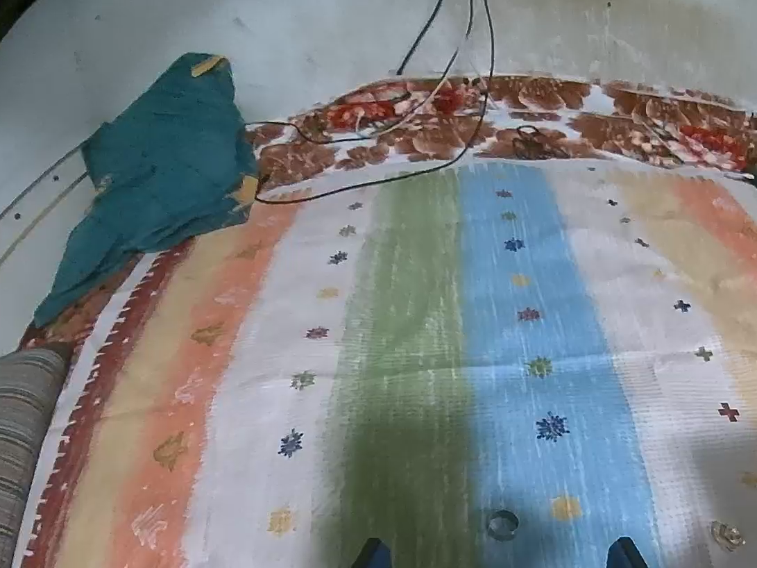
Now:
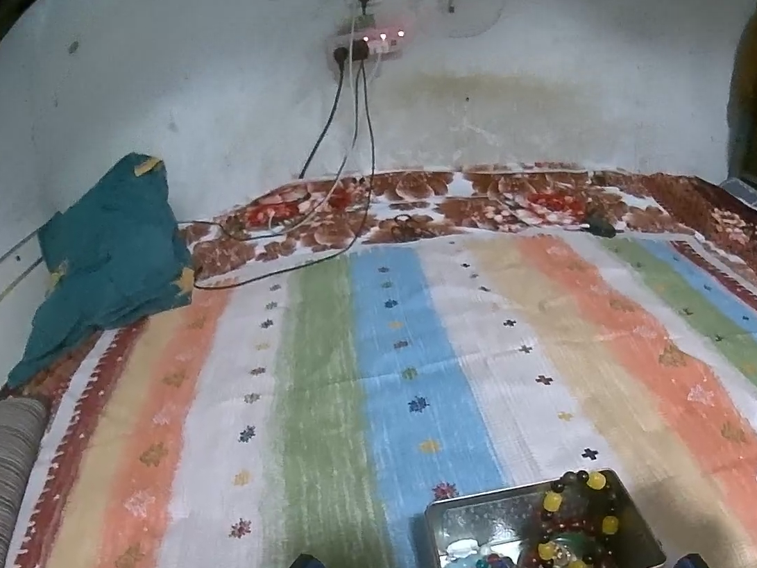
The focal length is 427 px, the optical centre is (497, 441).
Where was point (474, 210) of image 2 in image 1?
[617, 133]
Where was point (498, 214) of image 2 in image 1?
[646, 143]
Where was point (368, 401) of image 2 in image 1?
[476, 409]
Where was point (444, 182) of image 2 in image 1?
[579, 95]
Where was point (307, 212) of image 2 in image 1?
[404, 113]
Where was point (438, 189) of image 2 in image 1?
[572, 102]
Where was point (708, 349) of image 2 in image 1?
out of view
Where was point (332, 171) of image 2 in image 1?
[438, 70]
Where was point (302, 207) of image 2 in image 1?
[399, 108]
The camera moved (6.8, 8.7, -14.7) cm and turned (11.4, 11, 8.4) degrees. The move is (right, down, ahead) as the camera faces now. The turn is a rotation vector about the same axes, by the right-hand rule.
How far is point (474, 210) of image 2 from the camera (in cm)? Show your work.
In image 1: (617, 133)
Lens distortion: too large to triangulate
Depth by eye ≈ 86.5 cm
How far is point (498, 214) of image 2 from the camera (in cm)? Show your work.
In image 1: (646, 143)
Lens distortion: too large to triangulate
Depth by eye ≈ 86.6 cm
